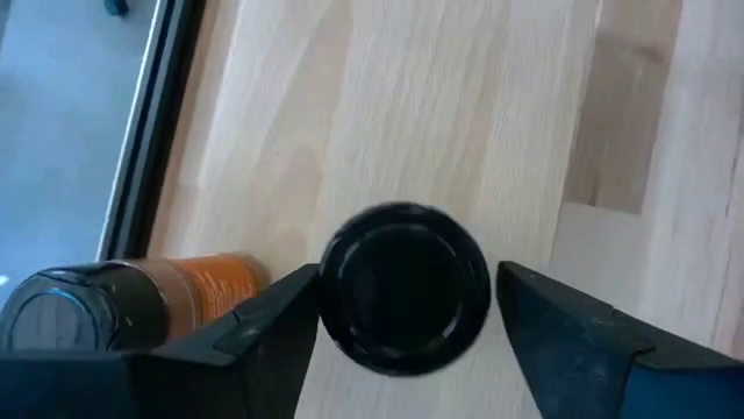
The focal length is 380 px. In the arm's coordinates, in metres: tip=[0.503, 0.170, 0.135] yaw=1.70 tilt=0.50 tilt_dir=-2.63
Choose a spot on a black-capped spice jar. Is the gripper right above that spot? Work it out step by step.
Black-capped spice jar: at (405, 289)
Going straight down, the gripper lands at: (409, 278)
Gap right in the picture ≈ 0.001 m
Gap up in the picture ≈ -0.002 m
Picture right, in the arm's axes = (cos(yaw), sin(yaw)) = (cos(1.70), sin(1.70)) = (-0.129, 0.992)
Picture up, in the arm's axes = (-sin(yaw), cos(yaw)) = (-0.992, -0.129)
Move = gap right × picture right + gap up × picture up = 0.001 × (-0.129, 0.992) + (-0.002) × (-0.992, -0.129) = (0.002, 0.001) m
Goal = tip + move = (0.503, 0.170) + (0.002, 0.001) = (0.505, 0.171) m
Distance to move = √(0.002² + 0.001²) = 0.002 m
Lined up (within 0.02 m)? 0.002 < 0.02, so yes
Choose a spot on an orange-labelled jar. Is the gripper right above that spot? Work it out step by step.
Orange-labelled jar: at (116, 304)
Going straight down, the gripper lands at: (409, 278)
Gap right in the picture ≈ -0.089 m
Gap up in the picture ≈ -0.008 m
Picture right, in the arm's axes = (cos(yaw), sin(yaw)) = (cos(1.70), sin(1.70)) = (-0.129, 0.992)
Picture up, in the arm's axes = (-sin(yaw), cos(yaw)) = (-0.992, -0.129)
Move = gap right × picture right + gap up × picture up = -0.089 × (-0.129, 0.992) + (-0.008) × (-0.992, -0.129) = (0.019, -0.087) m
Goal = tip + move = (0.503, 0.170) + (0.019, -0.087) = (0.522, 0.083) m
Distance to move = √(0.019² + (-0.087)²) = 0.089 m
Lined up (within 0.02 m)? 0.089 ≥ 0.02, so no
